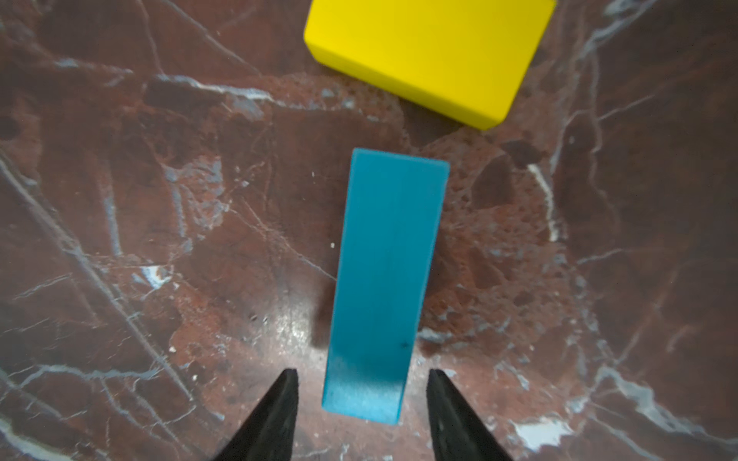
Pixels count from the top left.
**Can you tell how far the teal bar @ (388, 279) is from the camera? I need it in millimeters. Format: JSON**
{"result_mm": 82}

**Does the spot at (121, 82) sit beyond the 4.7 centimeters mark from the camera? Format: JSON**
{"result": true}

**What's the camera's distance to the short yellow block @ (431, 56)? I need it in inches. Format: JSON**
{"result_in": 3}

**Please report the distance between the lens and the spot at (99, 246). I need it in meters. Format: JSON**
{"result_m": 0.11}

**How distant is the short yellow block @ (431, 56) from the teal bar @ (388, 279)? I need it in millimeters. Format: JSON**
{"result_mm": 60}

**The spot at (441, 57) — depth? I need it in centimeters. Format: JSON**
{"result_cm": 7}

